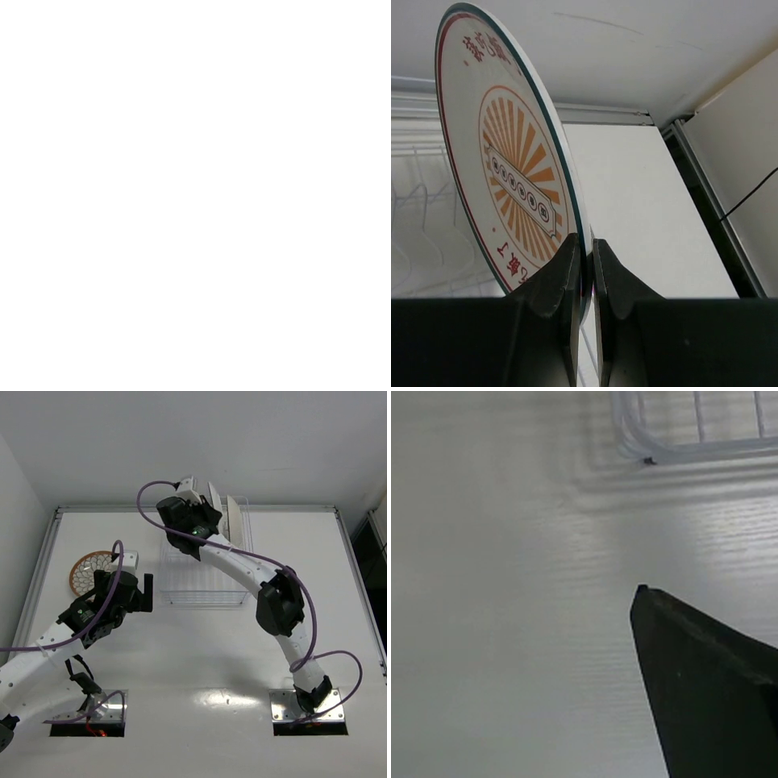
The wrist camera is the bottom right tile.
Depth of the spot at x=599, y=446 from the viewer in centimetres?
33.7 centimeters
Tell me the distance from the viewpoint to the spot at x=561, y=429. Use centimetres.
33.4 centimeters
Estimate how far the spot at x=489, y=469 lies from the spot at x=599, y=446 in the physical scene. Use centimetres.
6.1 centimeters
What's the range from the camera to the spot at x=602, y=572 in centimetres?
33.6 centimeters
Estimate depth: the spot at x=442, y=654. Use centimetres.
32.4 centimeters
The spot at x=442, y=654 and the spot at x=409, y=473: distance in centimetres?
9.9 centimeters
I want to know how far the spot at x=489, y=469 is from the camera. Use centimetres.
32.9 centimeters
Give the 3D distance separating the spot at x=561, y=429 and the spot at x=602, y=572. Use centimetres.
8.1 centimeters
